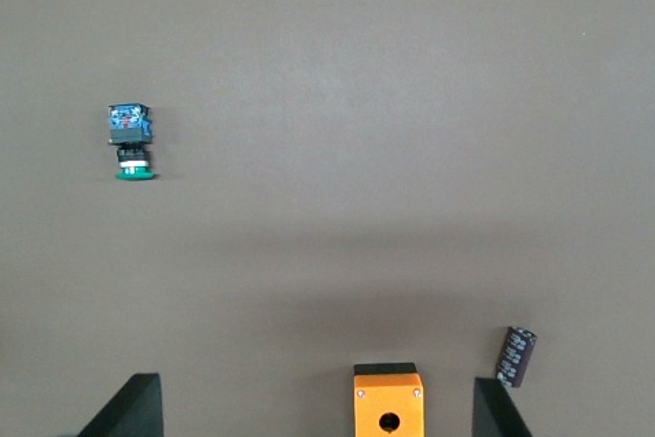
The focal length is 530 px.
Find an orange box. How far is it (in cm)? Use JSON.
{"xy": [389, 390], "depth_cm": 55.4}
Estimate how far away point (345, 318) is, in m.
0.607
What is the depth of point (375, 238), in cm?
59.9
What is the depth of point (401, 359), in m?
0.613
